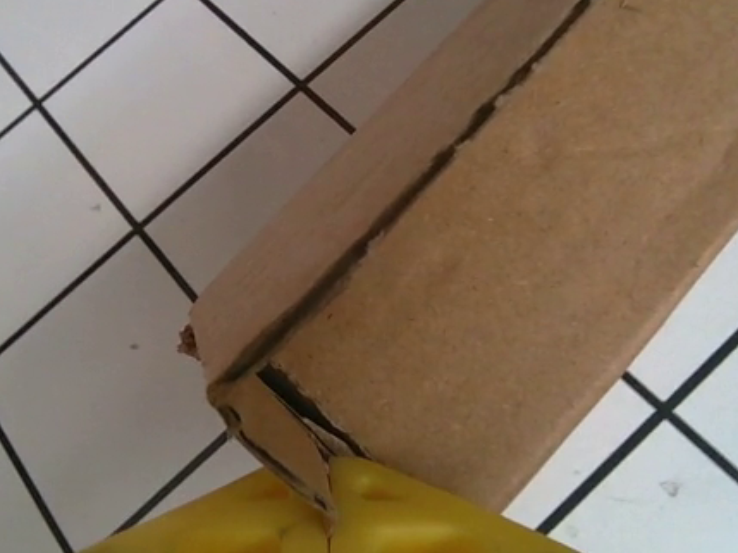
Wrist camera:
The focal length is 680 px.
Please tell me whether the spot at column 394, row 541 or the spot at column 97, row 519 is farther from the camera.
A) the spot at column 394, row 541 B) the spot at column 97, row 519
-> B
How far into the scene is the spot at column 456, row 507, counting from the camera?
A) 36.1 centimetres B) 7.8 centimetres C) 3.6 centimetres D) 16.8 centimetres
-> B
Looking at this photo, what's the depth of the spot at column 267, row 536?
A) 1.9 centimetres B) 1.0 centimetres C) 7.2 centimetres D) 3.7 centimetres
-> C
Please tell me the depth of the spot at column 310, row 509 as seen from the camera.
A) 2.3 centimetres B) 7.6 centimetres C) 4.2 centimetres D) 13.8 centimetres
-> B
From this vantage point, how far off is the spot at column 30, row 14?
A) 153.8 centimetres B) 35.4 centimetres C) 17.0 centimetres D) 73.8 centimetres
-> B
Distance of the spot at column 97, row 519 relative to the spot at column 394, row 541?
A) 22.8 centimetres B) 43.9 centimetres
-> A
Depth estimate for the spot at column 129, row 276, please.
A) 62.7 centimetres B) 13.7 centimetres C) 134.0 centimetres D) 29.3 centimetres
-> D
